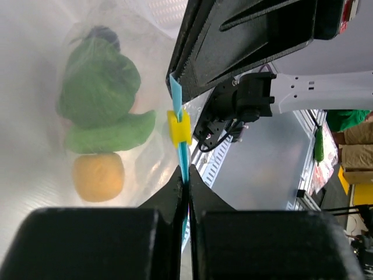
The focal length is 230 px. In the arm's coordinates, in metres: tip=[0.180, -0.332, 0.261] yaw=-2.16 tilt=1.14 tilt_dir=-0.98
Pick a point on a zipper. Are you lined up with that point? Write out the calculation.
Zipper: pixel (182, 158)
Going straight down, the gripper lands at: (81, 168)
Offset right in the picture ≈ -0.023 m (measured parallel to the ground, though from here the point appears right of the landing spot)
Offset up in the picture ≈ 0.005 m
Picture right, in the arm's axes = (cos(yaw), sin(yaw)) = (cos(-2.16), sin(-2.16)) = (-0.556, -0.831)
Picture up, in the arm's axes = (-sin(yaw), cos(yaw)) = (0.831, -0.556)
Move = offset right · picture right + offset up · picture up = -0.023 · (-0.556, -0.831) + 0.005 · (0.831, -0.556) = (0.017, 0.016) m
Goal = tip + move = (0.180, -0.332) + (0.017, 0.016) = (0.197, -0.316) m
Length of the move = √(0.017² + 0.016²) = 0.023 m
Lined up (within 0.02 m)? 0.023 ≥ 0.02, so no
